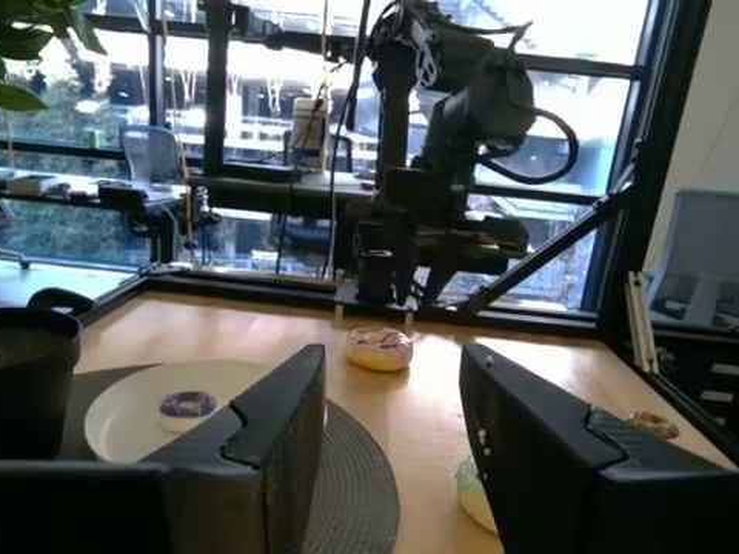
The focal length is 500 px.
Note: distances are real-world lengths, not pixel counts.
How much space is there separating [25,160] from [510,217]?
4593 mm

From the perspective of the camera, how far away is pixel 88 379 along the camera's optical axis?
49.1cm

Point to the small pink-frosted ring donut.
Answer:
(379, 347)

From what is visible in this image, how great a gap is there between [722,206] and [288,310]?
178.0 cm

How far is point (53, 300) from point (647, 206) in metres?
0.826

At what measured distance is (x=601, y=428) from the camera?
6.8cm

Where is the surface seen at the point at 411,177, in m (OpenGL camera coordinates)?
(0.040, 0.096, -0.484)

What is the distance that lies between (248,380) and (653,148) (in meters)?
0.631

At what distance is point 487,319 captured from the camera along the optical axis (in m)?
0.802

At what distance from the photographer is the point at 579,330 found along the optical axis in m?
0.799

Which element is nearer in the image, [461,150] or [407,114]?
[461,150]

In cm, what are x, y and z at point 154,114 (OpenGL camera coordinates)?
(-156.6, 118.3, -356.3)

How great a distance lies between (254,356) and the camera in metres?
0.599

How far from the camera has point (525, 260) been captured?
776 millimetres

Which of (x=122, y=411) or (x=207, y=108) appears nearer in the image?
(x=122, y=411)

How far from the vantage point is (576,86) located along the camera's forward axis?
2985 millimetres

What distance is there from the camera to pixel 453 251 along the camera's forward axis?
487 millimetres

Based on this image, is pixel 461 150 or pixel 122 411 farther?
pixel 461 150
